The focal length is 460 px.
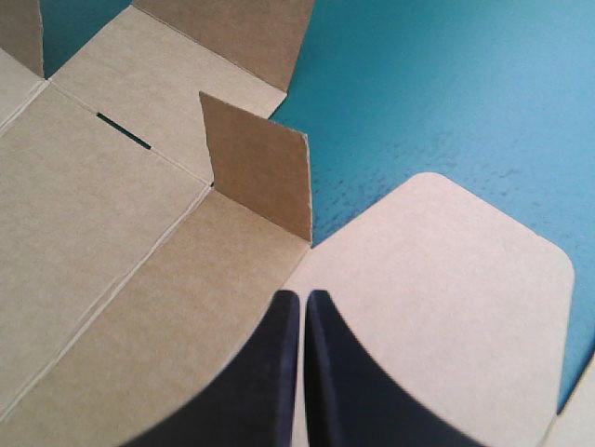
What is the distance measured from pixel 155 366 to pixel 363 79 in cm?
27.4

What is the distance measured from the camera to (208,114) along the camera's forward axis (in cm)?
30.0

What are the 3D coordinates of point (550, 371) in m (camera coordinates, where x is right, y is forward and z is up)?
(0.161, 0.294, -0.107)

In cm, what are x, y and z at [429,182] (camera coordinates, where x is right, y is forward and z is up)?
(10.1, 35.0, 1.4)

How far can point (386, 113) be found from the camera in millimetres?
378

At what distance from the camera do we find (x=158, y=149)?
0.367 metres

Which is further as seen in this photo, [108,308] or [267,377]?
[108,308]

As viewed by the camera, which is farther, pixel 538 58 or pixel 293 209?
pixel 538 58

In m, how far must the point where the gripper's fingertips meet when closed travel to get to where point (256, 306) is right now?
0.197

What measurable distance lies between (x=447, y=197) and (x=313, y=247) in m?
0.108

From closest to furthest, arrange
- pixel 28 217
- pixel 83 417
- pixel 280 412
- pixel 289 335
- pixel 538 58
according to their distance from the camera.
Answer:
pixel 280 412 → pixel 289 335 → pixel 83 417 → pixel 28 217 → pixel 538 58

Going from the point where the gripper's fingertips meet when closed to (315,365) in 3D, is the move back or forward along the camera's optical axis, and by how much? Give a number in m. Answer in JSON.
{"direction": "back", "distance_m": 0.036}

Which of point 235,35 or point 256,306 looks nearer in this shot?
point 256,306

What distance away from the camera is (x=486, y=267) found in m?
0.322

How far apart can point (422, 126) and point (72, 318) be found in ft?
0.968

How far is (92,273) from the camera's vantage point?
0.324m

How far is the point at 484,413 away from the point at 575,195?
0.572 ft

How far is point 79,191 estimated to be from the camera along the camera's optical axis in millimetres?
351

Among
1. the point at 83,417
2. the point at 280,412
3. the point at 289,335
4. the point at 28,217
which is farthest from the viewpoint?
the point at 28,217

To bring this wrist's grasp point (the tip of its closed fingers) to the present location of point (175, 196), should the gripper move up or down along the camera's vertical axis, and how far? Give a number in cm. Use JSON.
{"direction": "up", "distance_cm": 3.7}

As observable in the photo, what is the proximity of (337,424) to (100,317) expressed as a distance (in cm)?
28.6

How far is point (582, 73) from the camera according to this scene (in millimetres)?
393

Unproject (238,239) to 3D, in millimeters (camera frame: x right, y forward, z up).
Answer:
(-42, 334, -28)

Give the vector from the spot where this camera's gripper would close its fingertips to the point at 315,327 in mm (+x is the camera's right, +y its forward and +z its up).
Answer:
(3, -25, 6)

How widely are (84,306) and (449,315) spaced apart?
0.247 m

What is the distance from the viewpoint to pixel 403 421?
0.066 metres

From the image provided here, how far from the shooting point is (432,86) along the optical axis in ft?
1.278
